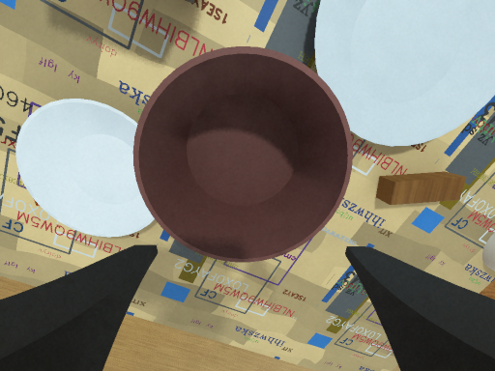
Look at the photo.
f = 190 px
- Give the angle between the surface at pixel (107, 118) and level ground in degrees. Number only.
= 37
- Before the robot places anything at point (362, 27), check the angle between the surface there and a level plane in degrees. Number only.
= 0
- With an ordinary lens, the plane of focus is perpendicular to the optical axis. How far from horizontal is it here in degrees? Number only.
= 19
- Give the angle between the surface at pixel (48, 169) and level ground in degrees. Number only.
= 36
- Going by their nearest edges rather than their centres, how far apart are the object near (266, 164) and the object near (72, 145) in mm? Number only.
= 11
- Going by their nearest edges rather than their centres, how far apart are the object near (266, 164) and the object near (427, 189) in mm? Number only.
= 96
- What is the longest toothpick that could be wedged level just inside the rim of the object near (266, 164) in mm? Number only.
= 138
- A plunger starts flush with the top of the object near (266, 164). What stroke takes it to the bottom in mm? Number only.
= 79
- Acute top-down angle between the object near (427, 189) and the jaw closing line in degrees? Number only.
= 3
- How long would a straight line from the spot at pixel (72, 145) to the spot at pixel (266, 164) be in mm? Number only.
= 202
